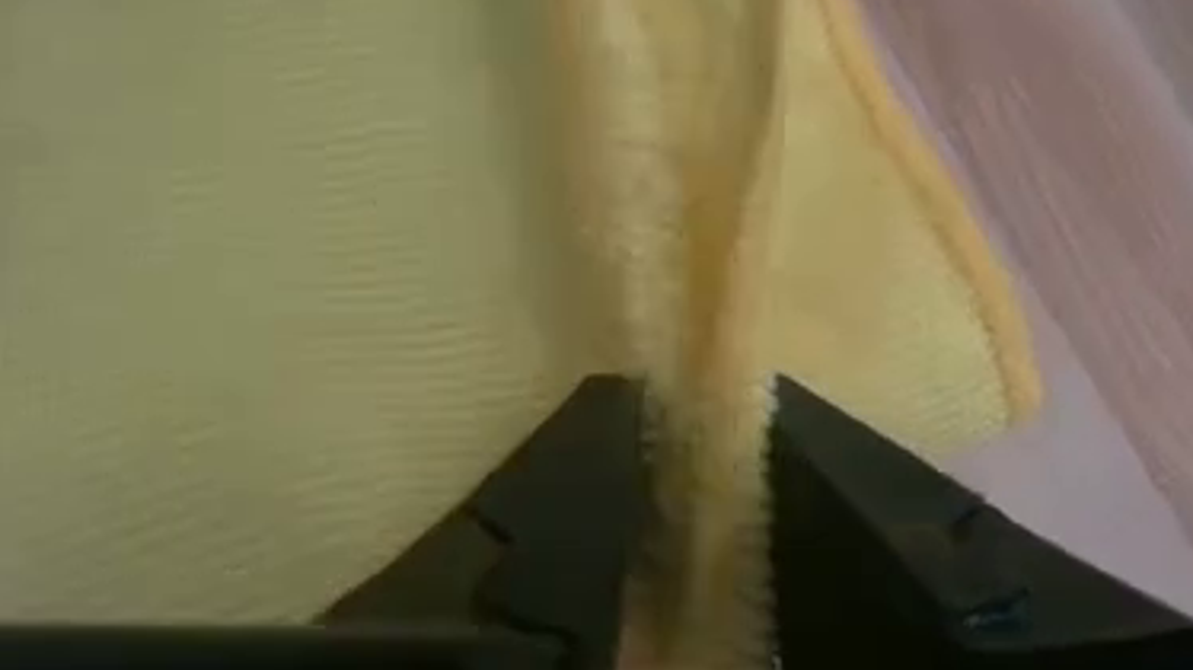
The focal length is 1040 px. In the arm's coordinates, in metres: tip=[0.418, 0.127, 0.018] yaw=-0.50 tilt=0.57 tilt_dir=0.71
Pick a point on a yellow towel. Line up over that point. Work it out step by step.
Yellow towel: pixel (116, 263)
Spot straight below the gripper: (637, 411)
Offset right in the picture ≈ -0.061 m
Offset up in the picture ≈ 0.017 m
Picture right, in the arm's axes = (cos(yaw), sin(yaw)) = (cos(-0.50), sin(-0.50)) = (0.878, -0.479)
Picture up, in the arm's axes = (-sin(yaw), cos(yaw)) = (0.479, 0.878)
Move = offset right × picture right + offset up × picture up = -0.061 × (0.878, -0.479) + 0.017 × (0.479, 0.878) = (-0.045, 0.044) m
New position = tip + move = (0.418, 0.127) + (-0.045, 0.044) = (0.373, 0.171) m
Length of the move = √((-0.045)² + 0.044²) = 0.063 m
Lined up already (within 0.02 m)? 0.063 ≥ 0.02, so no
